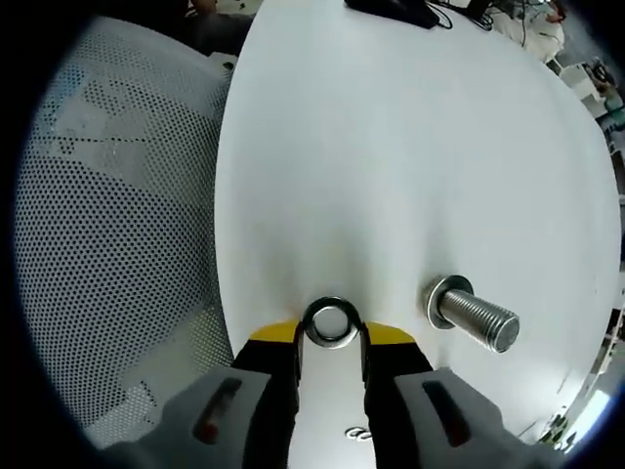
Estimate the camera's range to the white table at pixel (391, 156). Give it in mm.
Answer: 124mm
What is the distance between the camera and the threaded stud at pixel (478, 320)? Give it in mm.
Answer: 71mm
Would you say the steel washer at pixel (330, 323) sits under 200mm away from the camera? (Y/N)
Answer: Y
